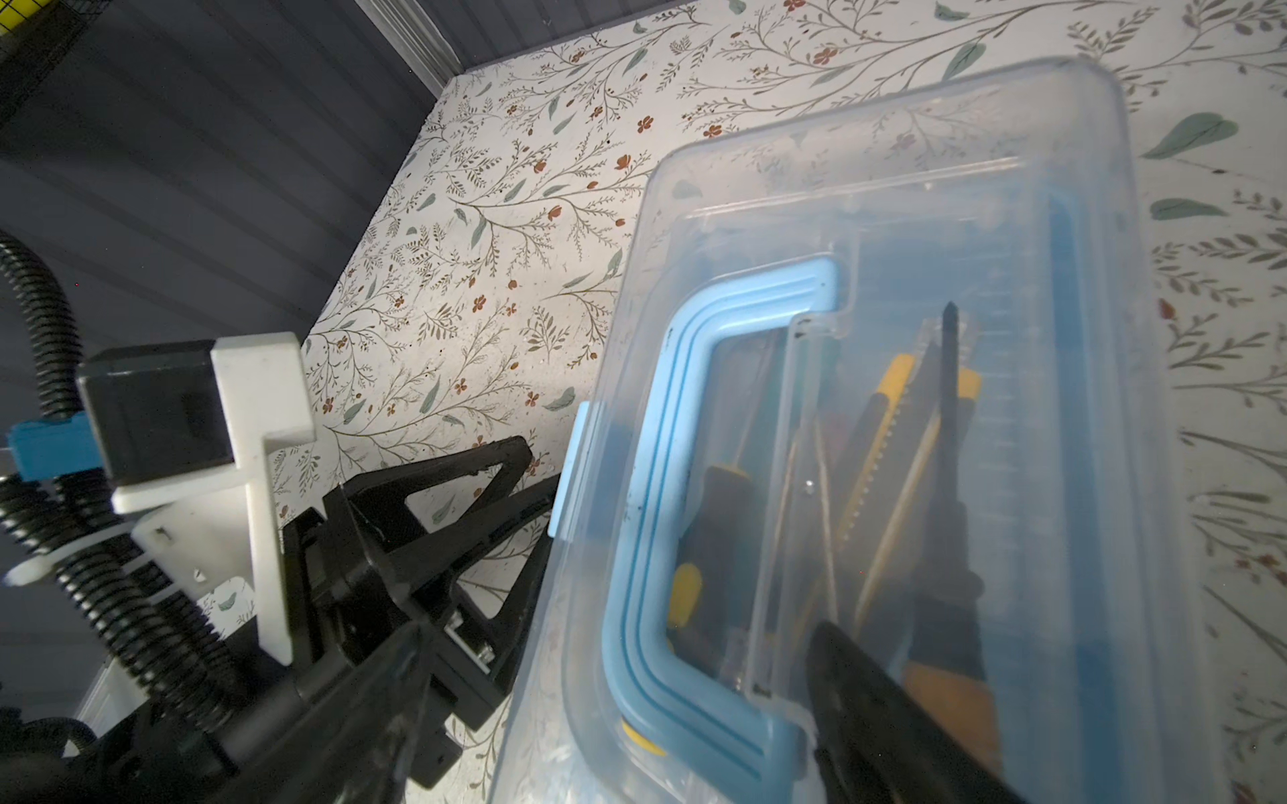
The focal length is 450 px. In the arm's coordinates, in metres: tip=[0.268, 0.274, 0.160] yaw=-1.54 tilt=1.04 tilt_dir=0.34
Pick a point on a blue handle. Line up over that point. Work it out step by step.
Blue handle: pixel (748, 311)
Going straight down, the gripper lands at: (764, 649)
Error right in the picture ~ 0.035 m (measured parallel to the ground, though from here the point appears left of the landing spot)
Error up in the picture ~ 0.087 m
Picture right, in the arm's axes = (cos(yaw), sin(yaw)) = (cos(-1.54), sin(-1.54)) = (0.031, -1.000)
Picture up, in the arm's axes = (-sin(yaw), cos(yaw)) = (1.000, 0.031)
Move = error right * picture right + error up * picture up = 0.035 * (0.031, -1.000) + 0.087 * (1.000, 0.031) = (0.088, -0.032) m
Target = tip + move = (0.268, 0.274) + (0.088, -0.032) = (0.356, 0.242) m
Length of the move = sqrt(0.088**2 + (-0.032)**2) = 0.094 m
Lined up to begin with (within 0.02 m)? 0.094 >= 0.02, so no
